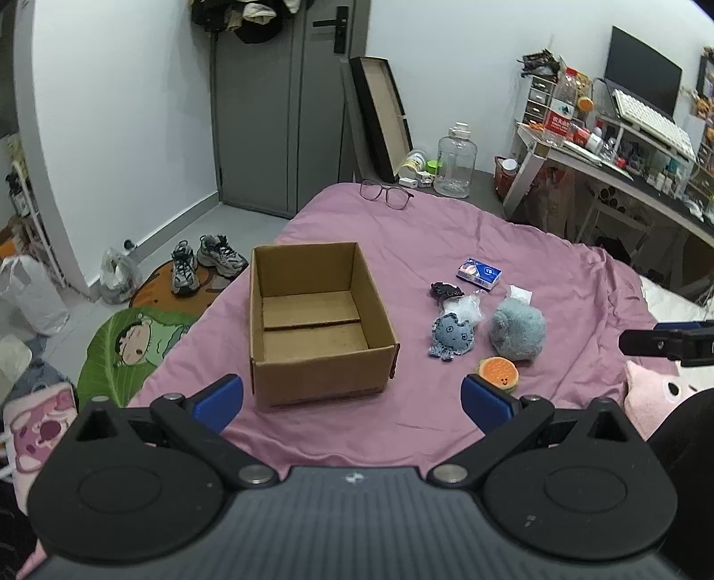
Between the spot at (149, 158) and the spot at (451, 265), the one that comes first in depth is the spot at (451, 265).
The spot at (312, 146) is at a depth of 1.382 meters.
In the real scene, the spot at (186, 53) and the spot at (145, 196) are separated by 0.694 meters, point to point.
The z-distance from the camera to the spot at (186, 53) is 1.052 meters.
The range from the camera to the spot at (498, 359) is 0.411 meters.
